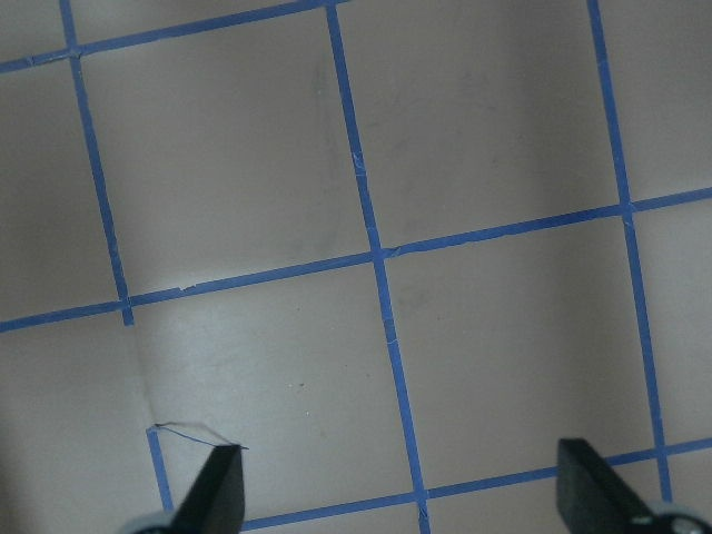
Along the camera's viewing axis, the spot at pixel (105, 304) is 0.497 m out.
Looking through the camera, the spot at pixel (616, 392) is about 0.500 m away.
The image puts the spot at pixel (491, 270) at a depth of 0.492 m.
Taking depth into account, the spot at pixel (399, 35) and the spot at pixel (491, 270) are 0.235 m apart.
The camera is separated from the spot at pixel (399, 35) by 0.477 m.
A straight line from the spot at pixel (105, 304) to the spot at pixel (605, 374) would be 0.486 m long.
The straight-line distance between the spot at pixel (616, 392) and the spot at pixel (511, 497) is 0.146 m.
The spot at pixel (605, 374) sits 0.498 m from the camera.
